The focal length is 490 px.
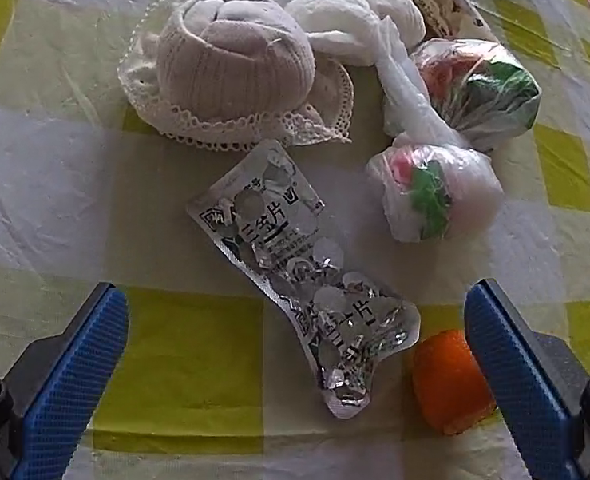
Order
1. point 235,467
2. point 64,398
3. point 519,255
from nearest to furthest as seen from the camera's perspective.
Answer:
point 64,398, point 235,467, point 519,255

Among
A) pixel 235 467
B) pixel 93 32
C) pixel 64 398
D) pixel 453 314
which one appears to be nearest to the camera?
pixel 64 398

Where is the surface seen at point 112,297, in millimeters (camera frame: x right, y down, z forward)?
(-43, 14, 110)

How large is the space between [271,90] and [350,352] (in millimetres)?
97

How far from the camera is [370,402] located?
18.1cm

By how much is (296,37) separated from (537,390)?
0.138 m

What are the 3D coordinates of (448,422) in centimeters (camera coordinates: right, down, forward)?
(5.6, 7.0, 17.0)

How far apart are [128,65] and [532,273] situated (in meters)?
0.215

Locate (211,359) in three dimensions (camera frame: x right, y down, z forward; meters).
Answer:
(-0.028, 0.041, 0.164)

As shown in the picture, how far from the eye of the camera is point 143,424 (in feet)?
0.485

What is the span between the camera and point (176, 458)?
149 mm

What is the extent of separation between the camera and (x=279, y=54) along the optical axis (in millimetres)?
157

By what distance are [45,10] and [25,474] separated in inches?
7.09

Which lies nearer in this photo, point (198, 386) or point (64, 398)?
point (64, 398)

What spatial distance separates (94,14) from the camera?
17.9 centimetres

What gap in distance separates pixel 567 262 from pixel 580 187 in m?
0.059

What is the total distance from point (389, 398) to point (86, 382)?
12.5 cm

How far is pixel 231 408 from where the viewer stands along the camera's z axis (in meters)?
0.161

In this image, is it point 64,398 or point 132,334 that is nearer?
point 64,398

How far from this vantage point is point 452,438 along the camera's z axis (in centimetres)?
19.0

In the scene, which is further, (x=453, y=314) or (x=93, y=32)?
(x=453, y=314)

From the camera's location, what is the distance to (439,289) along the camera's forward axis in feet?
0.687

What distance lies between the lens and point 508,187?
247 millimetres
